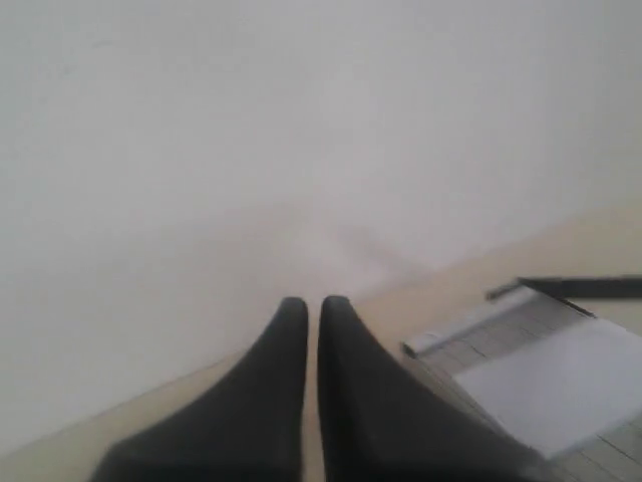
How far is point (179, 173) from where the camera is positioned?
0.470m

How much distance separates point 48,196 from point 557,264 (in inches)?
23.49

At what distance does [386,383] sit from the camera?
77mm

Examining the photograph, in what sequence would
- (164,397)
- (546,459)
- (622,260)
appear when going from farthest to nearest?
(622,260)
(164,397)
(546,459)

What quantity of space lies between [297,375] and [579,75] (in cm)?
68.6

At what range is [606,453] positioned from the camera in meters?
0.351

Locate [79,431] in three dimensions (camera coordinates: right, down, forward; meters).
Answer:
(-0.245, 0.218, 0.512)

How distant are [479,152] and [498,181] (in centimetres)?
5.8

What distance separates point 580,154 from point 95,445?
0.697 metres

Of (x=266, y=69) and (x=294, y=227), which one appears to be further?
(x=294, y=227)

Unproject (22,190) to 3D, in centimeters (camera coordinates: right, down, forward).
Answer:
(-24.9, -2.4, 41.9)

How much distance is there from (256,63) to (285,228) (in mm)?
176

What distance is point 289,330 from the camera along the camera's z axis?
3.72 inches

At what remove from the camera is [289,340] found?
9.0 cm

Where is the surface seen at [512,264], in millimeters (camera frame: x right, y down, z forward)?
(262, 62, 672)

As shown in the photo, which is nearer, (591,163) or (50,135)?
(50,135)

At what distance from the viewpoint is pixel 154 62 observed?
0.427 m

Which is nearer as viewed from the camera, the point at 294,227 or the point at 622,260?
the point at 294,227

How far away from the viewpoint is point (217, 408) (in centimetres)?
6.7

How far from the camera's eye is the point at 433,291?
0.638 metres

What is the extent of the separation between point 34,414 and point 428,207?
48.4 cm

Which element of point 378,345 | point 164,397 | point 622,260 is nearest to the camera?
point 378,345

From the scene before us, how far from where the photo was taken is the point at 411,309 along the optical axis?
60.8 centimetres
